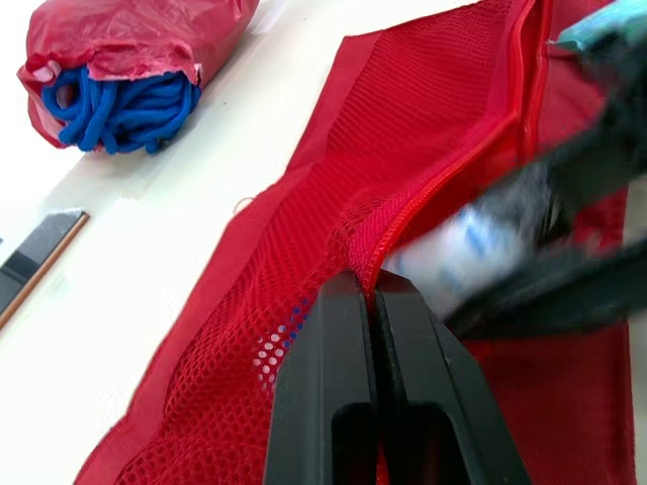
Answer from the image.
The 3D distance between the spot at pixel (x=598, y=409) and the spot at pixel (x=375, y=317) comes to 0.086 meters.
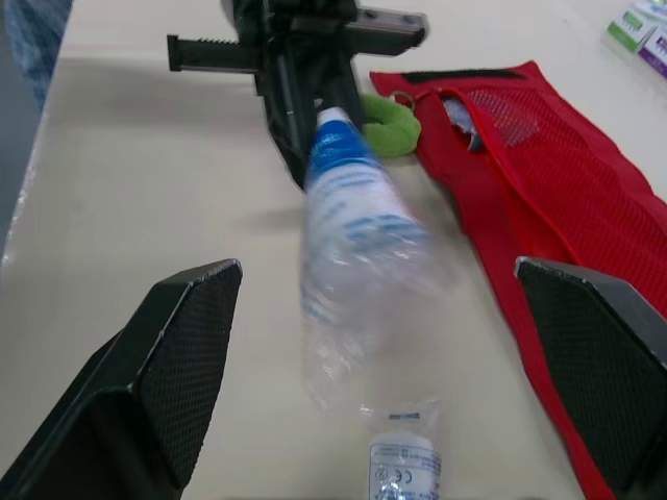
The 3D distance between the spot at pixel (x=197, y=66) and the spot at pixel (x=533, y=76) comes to 0.330 meters.
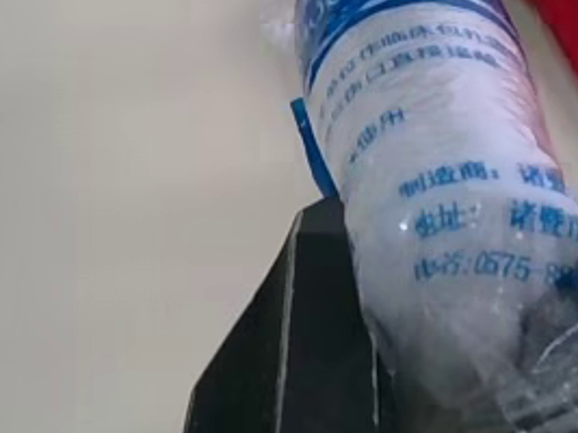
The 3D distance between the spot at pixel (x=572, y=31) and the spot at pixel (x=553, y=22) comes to 0.006 meters.
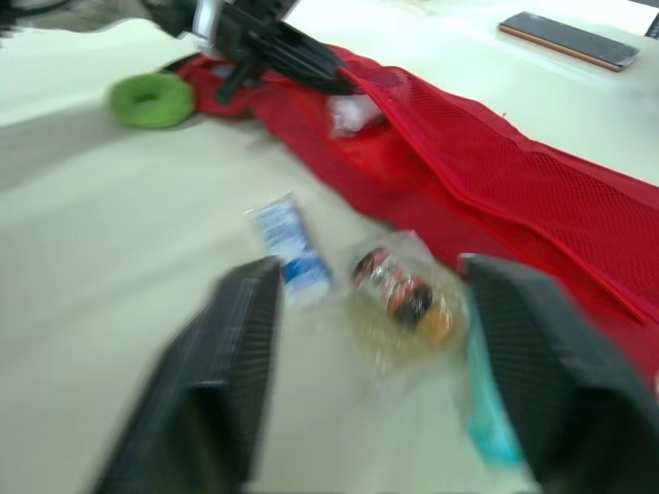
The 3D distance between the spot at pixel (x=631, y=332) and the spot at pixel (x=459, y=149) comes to 0.170 meters.
